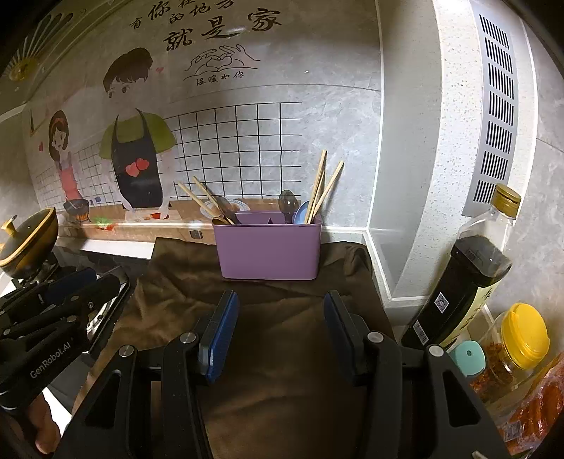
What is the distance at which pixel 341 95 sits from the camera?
12.08 inches

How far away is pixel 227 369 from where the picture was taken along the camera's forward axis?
10.18 inches

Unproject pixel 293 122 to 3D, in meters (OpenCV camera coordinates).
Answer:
(0.022, -0.208, 0.346)

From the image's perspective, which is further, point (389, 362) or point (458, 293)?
point (458, 293)

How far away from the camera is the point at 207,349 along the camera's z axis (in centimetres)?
6.9

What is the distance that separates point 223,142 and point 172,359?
399 mm

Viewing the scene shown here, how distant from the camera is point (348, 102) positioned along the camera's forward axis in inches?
12.27

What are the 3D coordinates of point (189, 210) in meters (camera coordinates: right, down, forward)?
(-0.215, -0.068, 0.476)

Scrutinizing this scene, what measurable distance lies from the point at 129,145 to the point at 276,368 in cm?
55.0

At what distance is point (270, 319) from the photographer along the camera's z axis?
12.86 inches

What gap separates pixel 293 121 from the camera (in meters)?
0.346

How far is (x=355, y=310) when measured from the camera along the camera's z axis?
12.72 inches

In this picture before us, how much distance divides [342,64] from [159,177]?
44.7 centimetres

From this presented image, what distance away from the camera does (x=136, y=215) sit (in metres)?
0.502

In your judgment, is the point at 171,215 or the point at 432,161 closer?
the point at 432,161

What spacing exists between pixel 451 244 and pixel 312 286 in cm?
24.3

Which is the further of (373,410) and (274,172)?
(274,172)

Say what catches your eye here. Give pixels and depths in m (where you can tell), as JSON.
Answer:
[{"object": "purple utensil holder", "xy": [269, 251], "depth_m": 0.370}, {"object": "yellow-lidded jar", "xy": [522, 339]}, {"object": "dark sauce bottle", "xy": [465, 282]}, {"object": "brown cloth", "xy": [275, 339], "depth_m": 0.299}]
